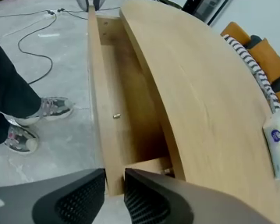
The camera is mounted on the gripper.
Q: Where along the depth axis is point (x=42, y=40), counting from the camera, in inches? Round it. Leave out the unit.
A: 24
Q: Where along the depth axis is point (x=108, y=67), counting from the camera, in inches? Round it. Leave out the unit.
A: 9
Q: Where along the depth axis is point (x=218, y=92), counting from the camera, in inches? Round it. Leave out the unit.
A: 7
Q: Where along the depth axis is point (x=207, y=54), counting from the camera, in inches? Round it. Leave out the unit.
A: 9
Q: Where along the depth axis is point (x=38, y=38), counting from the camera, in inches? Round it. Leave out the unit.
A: 24
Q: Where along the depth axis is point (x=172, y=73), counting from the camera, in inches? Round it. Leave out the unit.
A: 6
